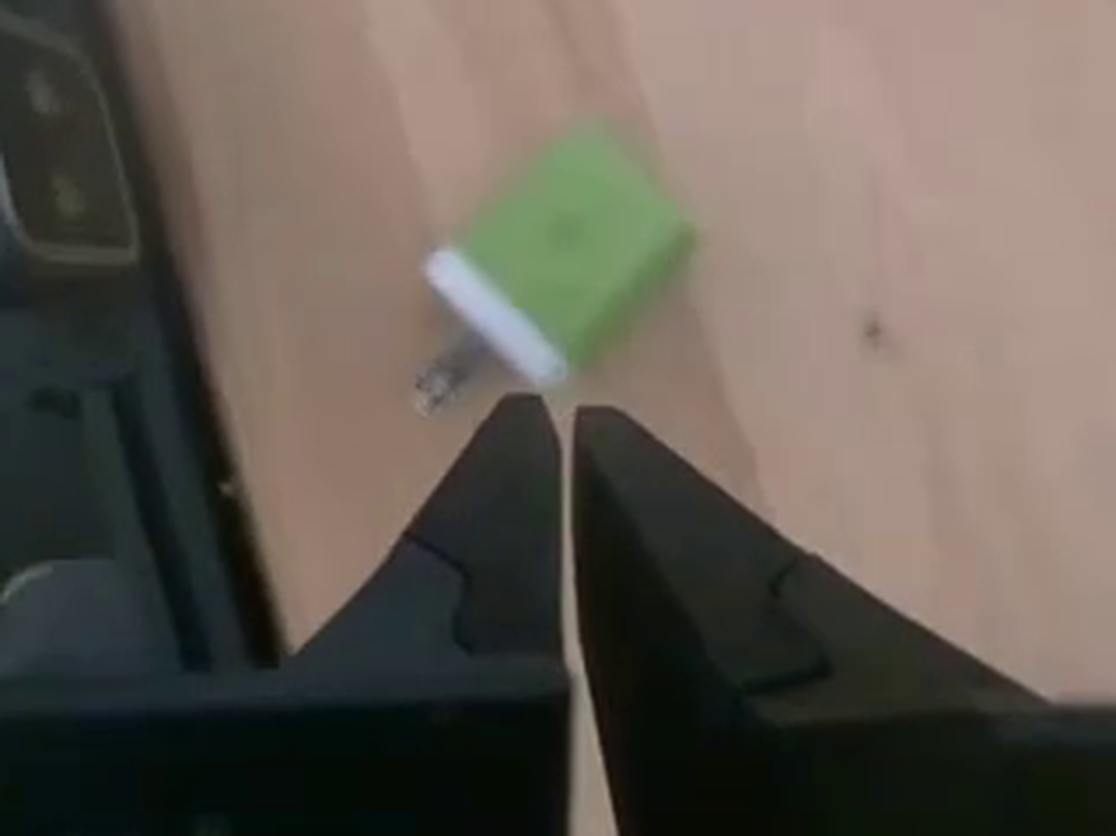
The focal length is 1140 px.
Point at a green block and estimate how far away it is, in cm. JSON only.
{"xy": [568, 250], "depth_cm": 18.5}
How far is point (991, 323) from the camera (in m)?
0.211
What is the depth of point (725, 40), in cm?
21.7
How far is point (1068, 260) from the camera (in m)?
0.210
